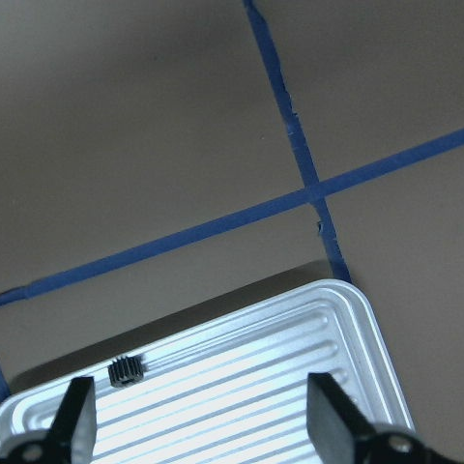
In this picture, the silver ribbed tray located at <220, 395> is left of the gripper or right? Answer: right
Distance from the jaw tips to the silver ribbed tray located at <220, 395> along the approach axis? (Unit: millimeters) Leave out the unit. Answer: 131
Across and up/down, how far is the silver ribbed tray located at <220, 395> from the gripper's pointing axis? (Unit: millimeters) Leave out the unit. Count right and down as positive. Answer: [24, 66]
